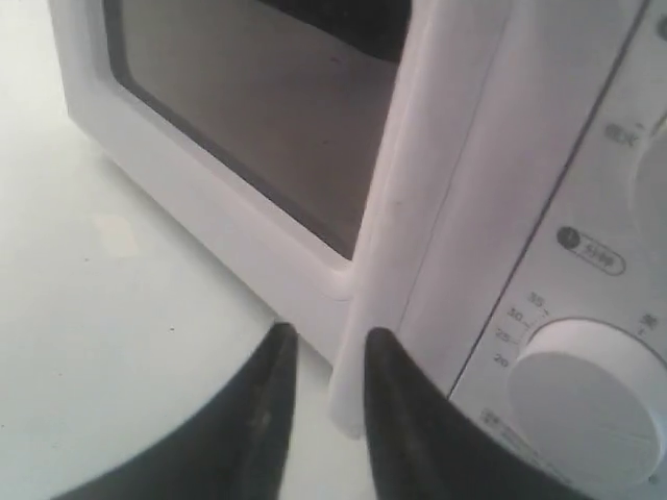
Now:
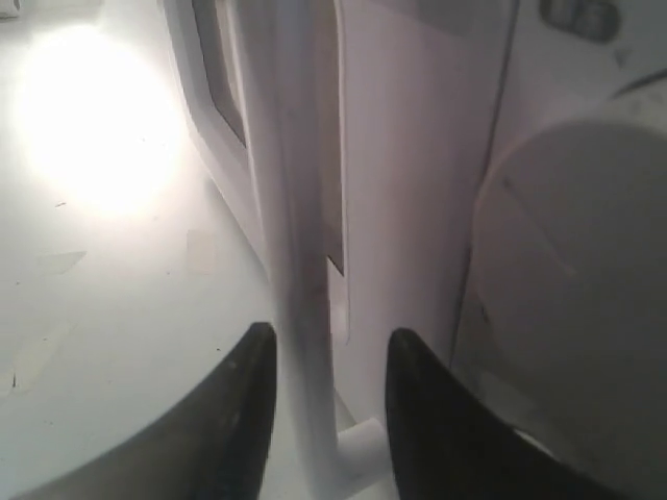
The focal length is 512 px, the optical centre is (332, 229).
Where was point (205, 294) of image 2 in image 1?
[138, 272]
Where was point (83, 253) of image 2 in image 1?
out of view
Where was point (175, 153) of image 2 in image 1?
[39, 132]
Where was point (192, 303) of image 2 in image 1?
[127, 282]
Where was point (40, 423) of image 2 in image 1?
out of view
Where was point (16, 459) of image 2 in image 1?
out of view
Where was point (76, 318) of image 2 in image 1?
out of view
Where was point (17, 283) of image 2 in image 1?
out of view
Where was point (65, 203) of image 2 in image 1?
out of view
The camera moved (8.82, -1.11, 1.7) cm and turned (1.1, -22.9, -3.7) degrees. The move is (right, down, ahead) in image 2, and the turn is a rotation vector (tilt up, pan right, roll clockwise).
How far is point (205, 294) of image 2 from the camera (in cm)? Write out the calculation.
In image 1: (138, 272)
Lens distortion: small
Corrected for the turn = (138, 272) rotated by (-1.1, 22.9, 3.7) degrees = (348, 274)
Shift in x = 348 - 205 = 143 px
Pixels from centre = 348 - 332 = 16 px
Depth = (focal length * move right - pixels from centre * move ahead) / shift = (512 * 8.82 - 16 * 1.7) / 143 = (4515.84 - 27.2) / 143 = 4488.64 / 143 = 31.4 cm
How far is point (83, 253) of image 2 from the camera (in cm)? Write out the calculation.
In image 1: out of view, so can't triangulate
Estimated depth ~ 34.3 cm
